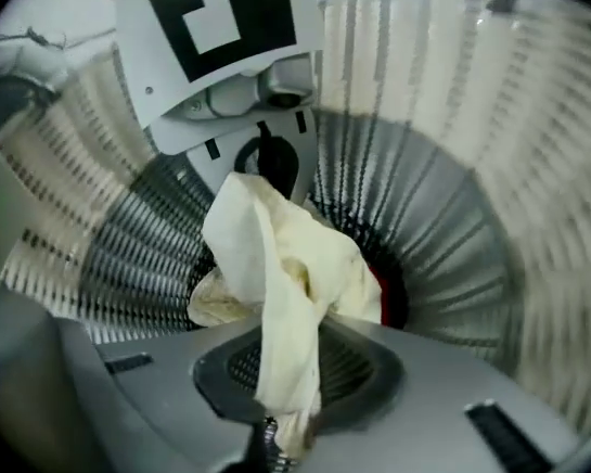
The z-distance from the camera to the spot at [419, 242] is sixteen centimetres.
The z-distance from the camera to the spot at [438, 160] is eleven centimetres.
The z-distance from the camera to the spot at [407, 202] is seventeen centimetres.
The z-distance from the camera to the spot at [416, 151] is thirteen centimetres.
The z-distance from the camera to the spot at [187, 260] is twenty-three centimetres.
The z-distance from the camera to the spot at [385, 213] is twenty-one centimetres.
